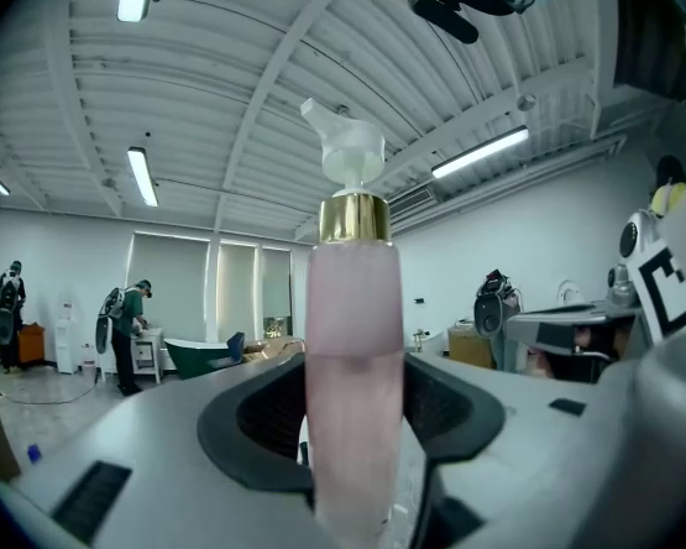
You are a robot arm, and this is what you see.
Q: depth from camera for the point at [249, 317]
A: 3.96 metres
Q: Distance between the point at [433, 309] and the point at [249, 317] please
A: 3.92 metres
Q: Hey, which is nearer the camera, the point at [211, 170] or the point at [391, 183]?
A: the point at [211, 170]
Q: How far would I have to move to get from the point at [194, 255] to the point at [391, 183] in a straight line?
A: 4.10 metres
